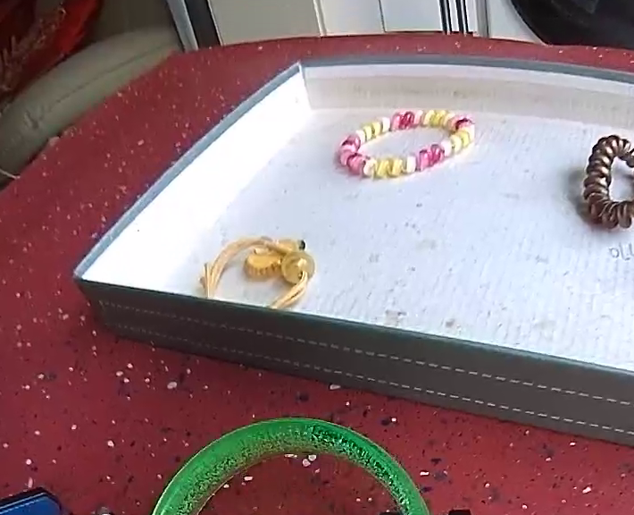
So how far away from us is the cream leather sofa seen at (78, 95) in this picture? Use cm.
Roughly 102.5 centimetres
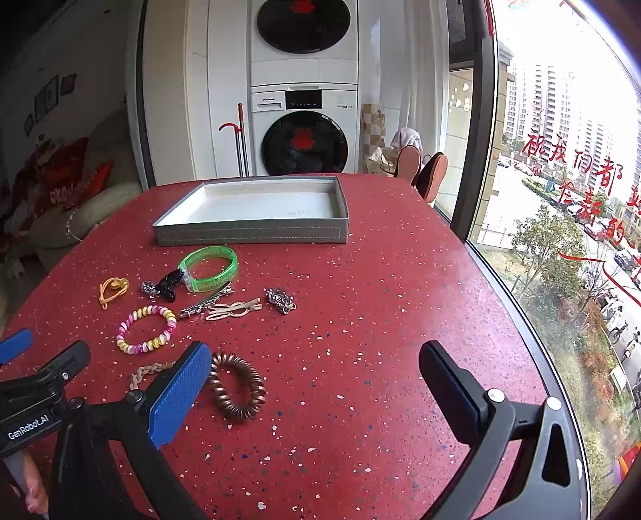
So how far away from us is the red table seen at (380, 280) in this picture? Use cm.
Roughly 26.7 centimetres
